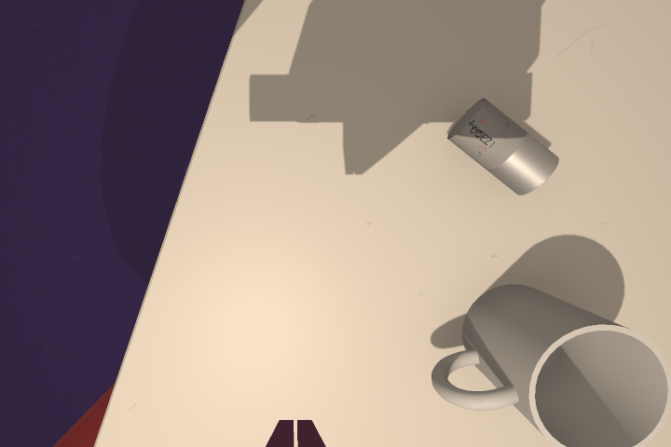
- Does the battery @ x=503, y=148 sit on the left-hand side of the gripper in this picture?
[A] Yes
[B] No
- B
- Ignoring left-right and up-down, how far ahead of the fingers along the approach axis is the mug @ x=573, y=381?
[A] 15.7cm
[B] 26.6cm
- A
- What's the horizontal offset of the mug @ x=573, y=381 from the tool tip in this view?
[A] 18.0cm left
[B] 18.0cm right
- B
